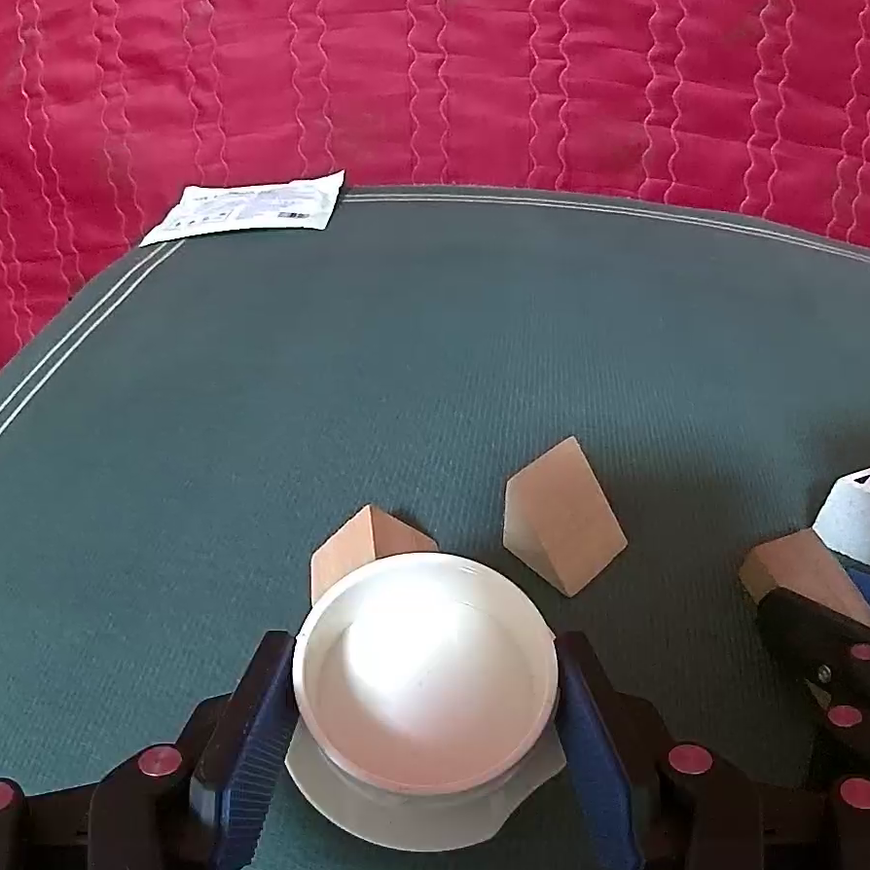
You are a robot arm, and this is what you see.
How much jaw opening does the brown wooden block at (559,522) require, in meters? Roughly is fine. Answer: Approximately 0.03 m.
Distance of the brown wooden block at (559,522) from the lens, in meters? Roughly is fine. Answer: Approximately 0.17 m.
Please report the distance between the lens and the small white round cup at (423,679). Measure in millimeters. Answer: Approximately 111 mm.
